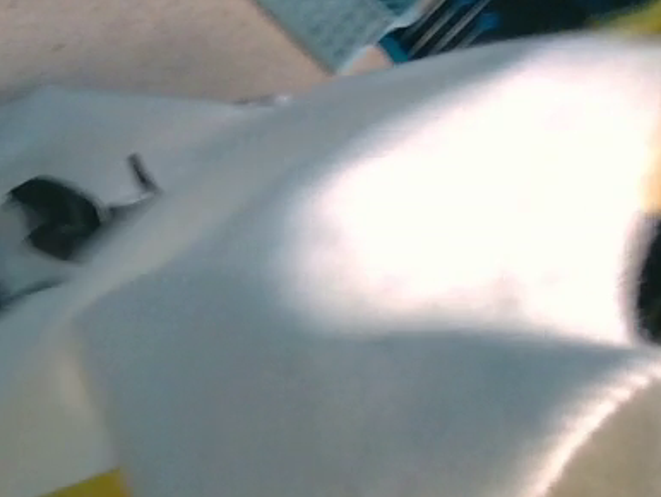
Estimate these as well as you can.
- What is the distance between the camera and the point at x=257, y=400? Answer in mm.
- About 70 mm.
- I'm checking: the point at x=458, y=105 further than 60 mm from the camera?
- Yes.
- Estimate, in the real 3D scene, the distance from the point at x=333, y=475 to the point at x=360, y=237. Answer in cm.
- About 3.3 cm.
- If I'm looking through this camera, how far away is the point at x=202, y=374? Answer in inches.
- About 2.9 in.
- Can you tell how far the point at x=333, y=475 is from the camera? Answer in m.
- About 0.062 m.
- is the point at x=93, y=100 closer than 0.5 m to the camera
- Yes.
